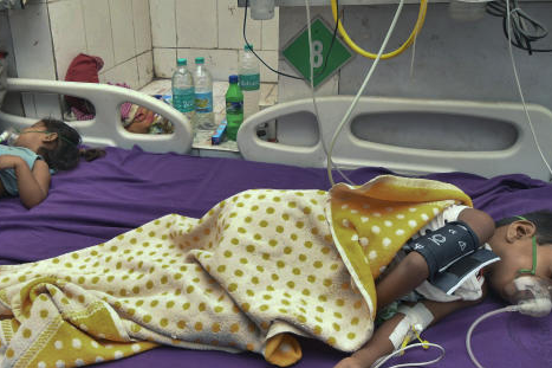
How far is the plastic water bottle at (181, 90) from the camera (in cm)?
241.6
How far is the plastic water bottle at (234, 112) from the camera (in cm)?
229.1
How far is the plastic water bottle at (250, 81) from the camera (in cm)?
225.8
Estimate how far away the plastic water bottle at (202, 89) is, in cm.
253.1
